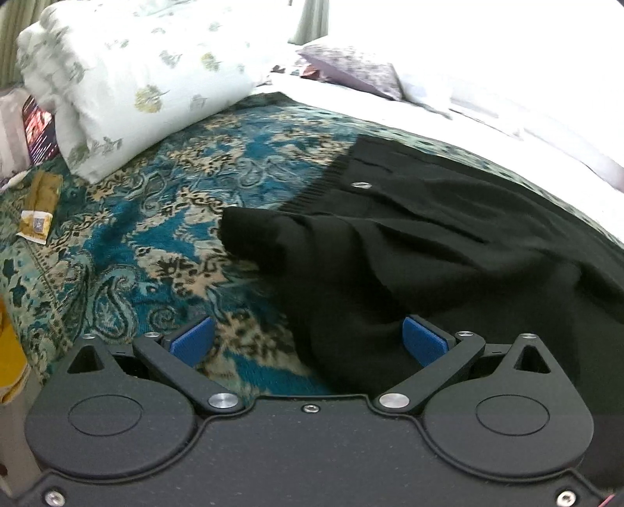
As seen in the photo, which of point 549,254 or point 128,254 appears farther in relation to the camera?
point 549,254

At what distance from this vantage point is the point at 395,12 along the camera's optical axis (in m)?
1.171

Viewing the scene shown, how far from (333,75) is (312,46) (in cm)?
13.9

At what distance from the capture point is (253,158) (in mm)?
342

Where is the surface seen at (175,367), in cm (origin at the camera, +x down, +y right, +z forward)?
(3.4, -3.8, 7.1)

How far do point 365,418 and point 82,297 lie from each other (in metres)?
0.187

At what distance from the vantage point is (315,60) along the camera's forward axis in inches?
36.46

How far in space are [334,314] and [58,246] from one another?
0.793 ft

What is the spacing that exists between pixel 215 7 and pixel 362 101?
48.4 cm

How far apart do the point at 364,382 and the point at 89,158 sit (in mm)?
346

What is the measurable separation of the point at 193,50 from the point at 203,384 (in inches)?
19.54

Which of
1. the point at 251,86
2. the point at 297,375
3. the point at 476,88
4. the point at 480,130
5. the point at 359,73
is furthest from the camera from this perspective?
the point at 476,88

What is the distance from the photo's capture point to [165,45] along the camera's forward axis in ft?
1.063

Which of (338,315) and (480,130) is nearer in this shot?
(338,315)

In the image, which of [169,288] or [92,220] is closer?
[169,288]

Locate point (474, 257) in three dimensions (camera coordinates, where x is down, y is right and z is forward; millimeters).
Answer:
(8, 124, 194)

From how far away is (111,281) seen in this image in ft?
0.563

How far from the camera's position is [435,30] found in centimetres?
114.3

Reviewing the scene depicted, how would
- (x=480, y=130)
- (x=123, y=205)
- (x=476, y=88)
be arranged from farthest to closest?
(x=476, y=88) > (x=480, y=130) > (x=123, y=205)

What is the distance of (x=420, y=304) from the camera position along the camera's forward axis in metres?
0.162

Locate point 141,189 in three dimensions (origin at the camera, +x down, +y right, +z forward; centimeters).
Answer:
(-5.3, -15.6, 23.5)

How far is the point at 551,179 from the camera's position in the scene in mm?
553

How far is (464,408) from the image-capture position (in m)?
0.052
